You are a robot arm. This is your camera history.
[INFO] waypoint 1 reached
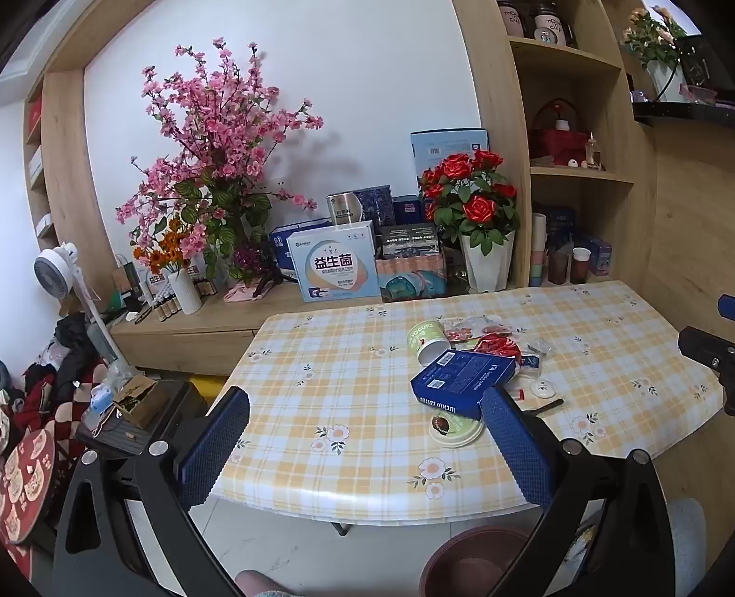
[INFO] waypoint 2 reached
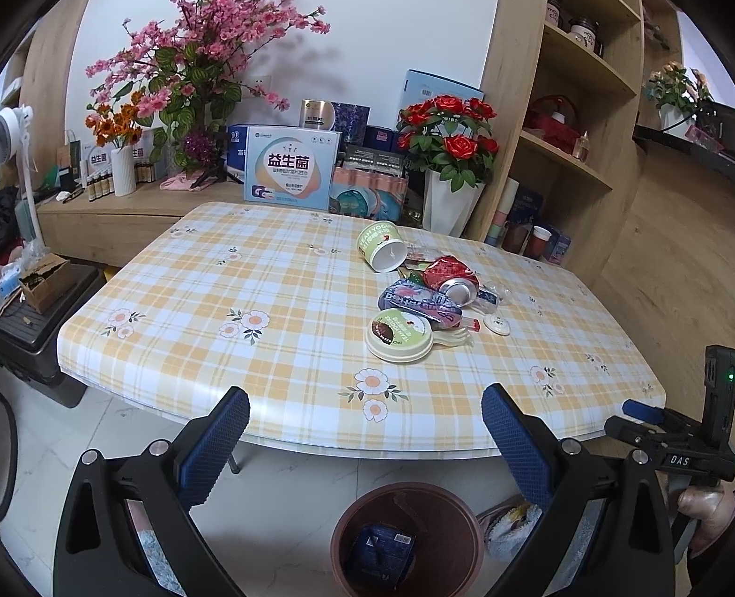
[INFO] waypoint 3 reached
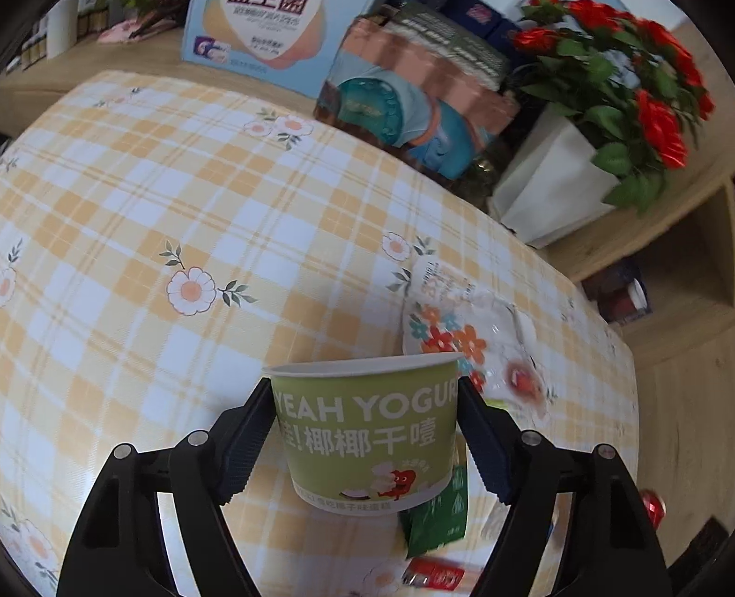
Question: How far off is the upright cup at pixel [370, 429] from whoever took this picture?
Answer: roughly 7.9cm

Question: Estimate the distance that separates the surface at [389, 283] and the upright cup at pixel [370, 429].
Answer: roughly 14.3cm

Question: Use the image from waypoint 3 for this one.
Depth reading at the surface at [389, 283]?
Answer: roughly 21.2cm

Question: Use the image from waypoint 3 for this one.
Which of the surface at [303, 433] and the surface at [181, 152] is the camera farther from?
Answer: the surface at [181, 152]

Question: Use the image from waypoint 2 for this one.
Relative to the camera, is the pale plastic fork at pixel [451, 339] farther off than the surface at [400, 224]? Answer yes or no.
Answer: no

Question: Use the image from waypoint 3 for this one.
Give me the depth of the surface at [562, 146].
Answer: roughly 25.3cm

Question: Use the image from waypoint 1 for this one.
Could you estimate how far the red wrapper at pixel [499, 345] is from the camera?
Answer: roughly 52.2cm

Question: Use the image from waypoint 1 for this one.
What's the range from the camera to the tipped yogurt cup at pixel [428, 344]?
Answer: roughly 54.3cm

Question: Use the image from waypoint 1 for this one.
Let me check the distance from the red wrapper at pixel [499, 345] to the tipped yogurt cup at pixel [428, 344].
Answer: roughly 14.4cm

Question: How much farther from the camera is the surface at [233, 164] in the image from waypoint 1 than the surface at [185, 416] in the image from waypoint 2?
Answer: 55.2cm

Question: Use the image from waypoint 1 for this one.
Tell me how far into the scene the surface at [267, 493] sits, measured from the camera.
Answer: roughly 36.6cm

